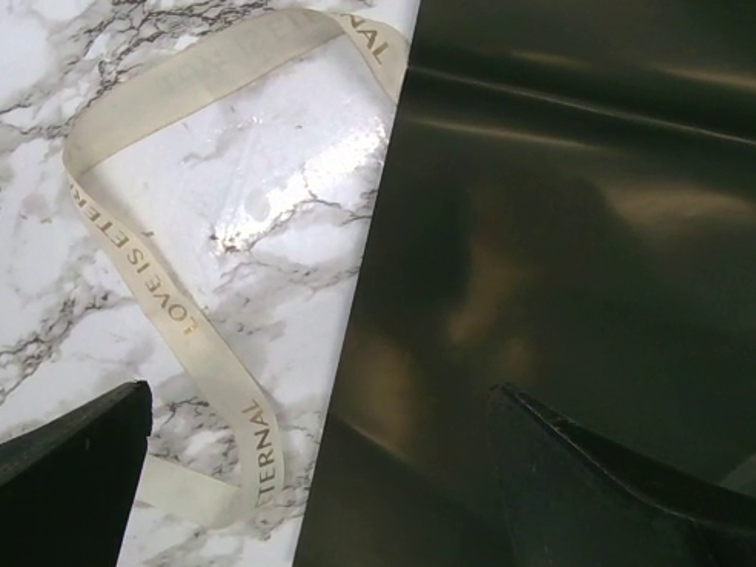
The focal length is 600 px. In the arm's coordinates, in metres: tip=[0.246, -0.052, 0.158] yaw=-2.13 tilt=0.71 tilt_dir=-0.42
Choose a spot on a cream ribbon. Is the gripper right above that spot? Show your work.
Cream ribbon: pixel (237, 56)
Spot straight below the gripper: (366, 308)
Offset right in the image ≈ -0.058 m
Offset up in the image ≈ 0.116 m
Image right, in the arm's axes = (cos(yaw), sin(yaw)) = (cos(-2.13), sin(-2.13)) = (-0.531, -0.848)
Image up, in the arm's axes = (-sin(yaw), cos(yaw)) = (0.848, -0.531)
Move = offset right × image right + offset up × image up = -0.058 × (-0.531, -0.848) + 0.116 × (0.848, -0.531) = (0.129, -0.012) m
Target = tip + move = (0.246, -0.052) + (0.129, -0.012) = (0.375, -0.064) m
Length of the move = √(0.129² + (-0.012)²) = 0.130 m
Lined up (within 0.02 m)? 0.130 ≥ 0.02, so no
